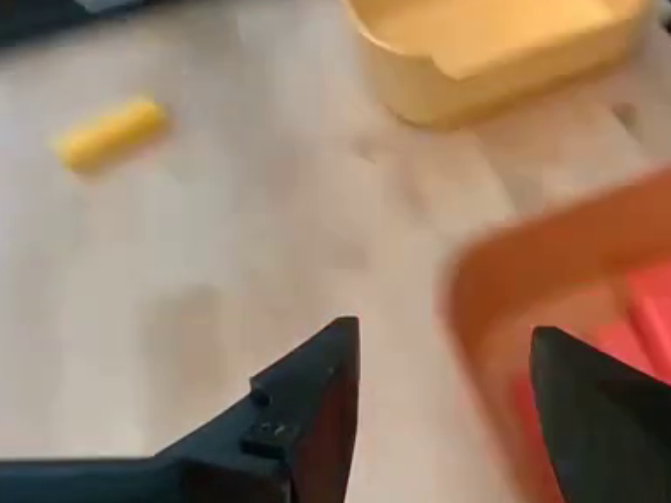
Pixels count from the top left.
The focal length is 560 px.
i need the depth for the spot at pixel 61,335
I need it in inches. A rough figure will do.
~14 inches
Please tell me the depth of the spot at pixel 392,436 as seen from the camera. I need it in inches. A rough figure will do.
~11 inches
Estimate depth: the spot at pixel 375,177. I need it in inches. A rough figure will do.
~14 inches
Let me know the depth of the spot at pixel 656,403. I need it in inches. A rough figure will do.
~3 inches
